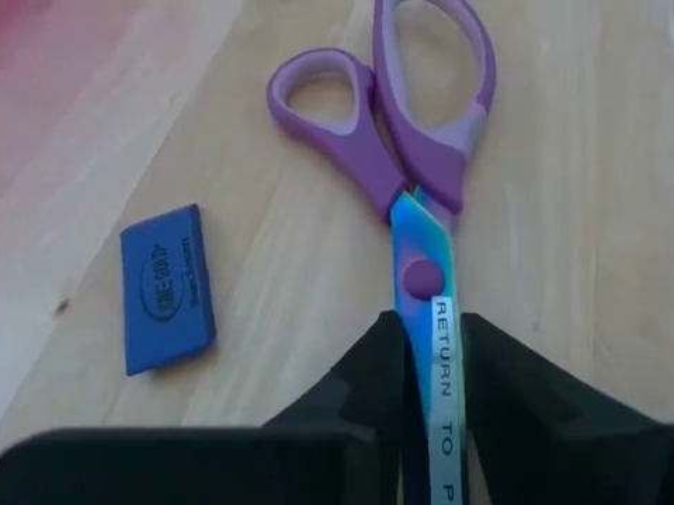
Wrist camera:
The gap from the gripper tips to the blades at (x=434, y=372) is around 0.6 inches.
